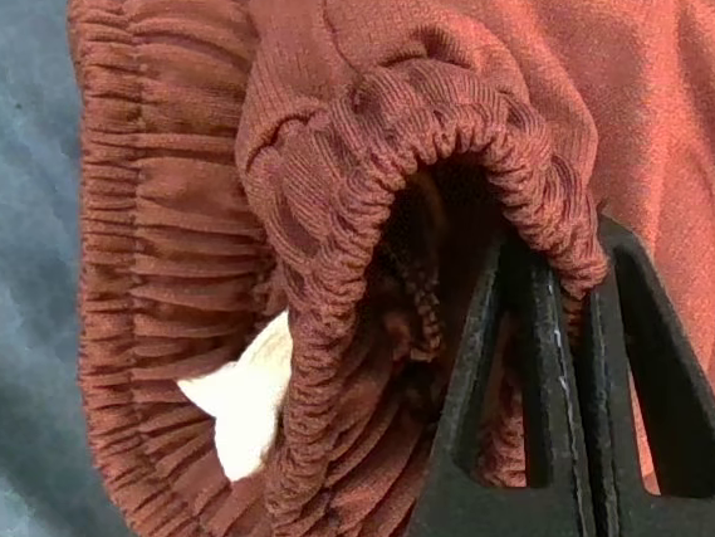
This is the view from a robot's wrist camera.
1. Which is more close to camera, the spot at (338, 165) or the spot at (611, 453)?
The spot at (611, 453)
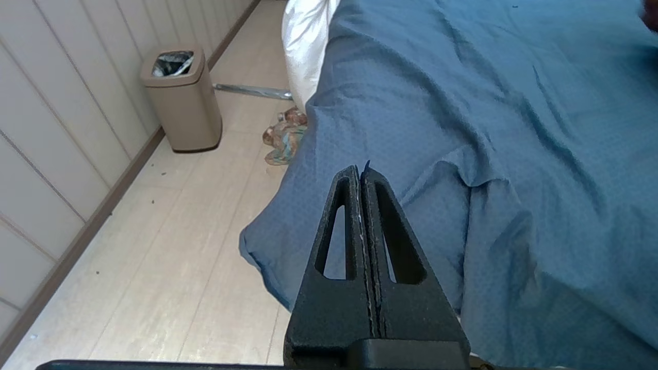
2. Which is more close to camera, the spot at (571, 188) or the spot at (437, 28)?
The spot at (571, 188)
